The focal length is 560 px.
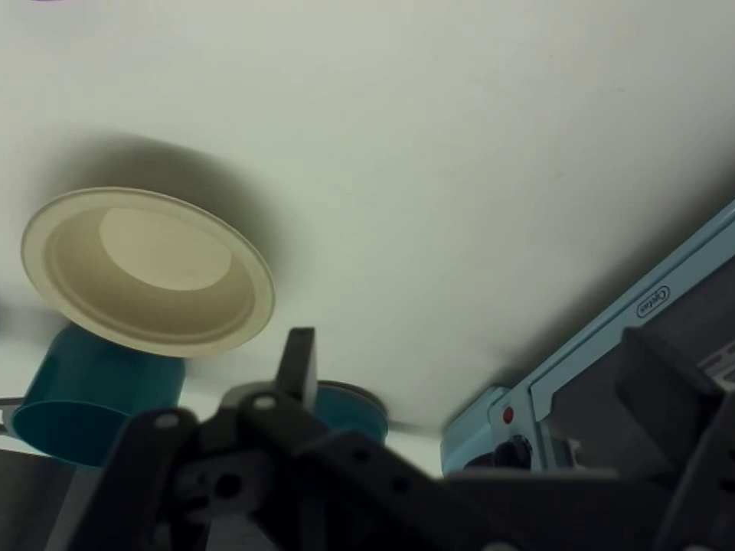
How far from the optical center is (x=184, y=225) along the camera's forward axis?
363 millimetres

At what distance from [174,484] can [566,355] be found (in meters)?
0.350

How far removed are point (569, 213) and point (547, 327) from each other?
117 millimetres

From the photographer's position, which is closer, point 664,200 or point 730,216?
point 730,216

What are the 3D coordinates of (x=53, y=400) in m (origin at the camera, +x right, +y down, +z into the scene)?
(-0.213, 0.085, 0.378)

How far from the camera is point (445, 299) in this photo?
416 millimetres

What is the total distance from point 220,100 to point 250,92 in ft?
0.058

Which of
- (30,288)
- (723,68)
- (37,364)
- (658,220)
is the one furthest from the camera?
(37,364)

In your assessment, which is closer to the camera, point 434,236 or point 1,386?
point 434,236

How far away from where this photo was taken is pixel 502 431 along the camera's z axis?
447 mm

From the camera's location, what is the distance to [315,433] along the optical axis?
10.2cm

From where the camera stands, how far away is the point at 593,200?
34.3 cm

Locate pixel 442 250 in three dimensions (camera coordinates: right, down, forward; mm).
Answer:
(50, -17, 379)

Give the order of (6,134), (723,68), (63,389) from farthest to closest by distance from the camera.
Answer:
(63,389), (6,134), (723,68)

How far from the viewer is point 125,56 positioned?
28.5cm

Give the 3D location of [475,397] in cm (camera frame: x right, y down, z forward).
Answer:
(9.8, 11.2, 51.7)

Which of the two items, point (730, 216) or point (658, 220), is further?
point (658, 220)

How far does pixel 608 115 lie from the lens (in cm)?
30.2

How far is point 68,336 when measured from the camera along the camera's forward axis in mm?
426

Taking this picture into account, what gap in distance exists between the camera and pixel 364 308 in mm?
427

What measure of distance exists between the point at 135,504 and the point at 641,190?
331mm

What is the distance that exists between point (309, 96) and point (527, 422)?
282mm

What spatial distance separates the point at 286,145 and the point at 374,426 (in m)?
0.295
